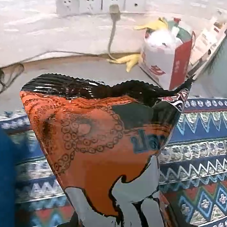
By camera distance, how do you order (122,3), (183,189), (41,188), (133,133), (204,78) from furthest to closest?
(204,78) > (122,3) > (183,189) > (41,188) > (133,133)

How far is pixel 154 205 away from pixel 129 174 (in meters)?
0.02

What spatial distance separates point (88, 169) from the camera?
86 mm

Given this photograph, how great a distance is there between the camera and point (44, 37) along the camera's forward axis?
0.77m

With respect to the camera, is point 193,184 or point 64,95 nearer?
point 64,95

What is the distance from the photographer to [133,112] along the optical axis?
9.5 centimetres

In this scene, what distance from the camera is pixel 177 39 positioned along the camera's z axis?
648 millimetres

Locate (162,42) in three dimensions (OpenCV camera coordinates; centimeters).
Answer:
(15.9, -24.5, 62.6)

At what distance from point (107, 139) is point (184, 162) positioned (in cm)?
22.5

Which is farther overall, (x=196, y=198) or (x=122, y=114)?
(x=196, y=198)

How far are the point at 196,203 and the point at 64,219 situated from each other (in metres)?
0.19

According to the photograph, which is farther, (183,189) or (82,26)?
(82,26)

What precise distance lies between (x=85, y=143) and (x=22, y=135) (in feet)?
0.75

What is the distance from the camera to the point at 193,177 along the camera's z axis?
267mm

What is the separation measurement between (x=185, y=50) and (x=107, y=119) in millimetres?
671

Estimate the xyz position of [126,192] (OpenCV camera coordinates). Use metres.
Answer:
(0.005, 0.035, 0.083)

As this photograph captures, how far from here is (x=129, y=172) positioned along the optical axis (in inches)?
3.36

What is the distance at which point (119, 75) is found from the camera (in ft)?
2.83

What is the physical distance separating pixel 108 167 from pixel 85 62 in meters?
0.86

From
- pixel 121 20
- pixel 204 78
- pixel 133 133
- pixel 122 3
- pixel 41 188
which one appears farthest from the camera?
pixel 204 78

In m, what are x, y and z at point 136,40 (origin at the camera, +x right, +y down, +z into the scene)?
(0.096, -0.330, 0.848)

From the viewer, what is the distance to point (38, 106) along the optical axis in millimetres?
100

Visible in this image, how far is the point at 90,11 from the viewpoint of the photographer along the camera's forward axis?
0.70 meters
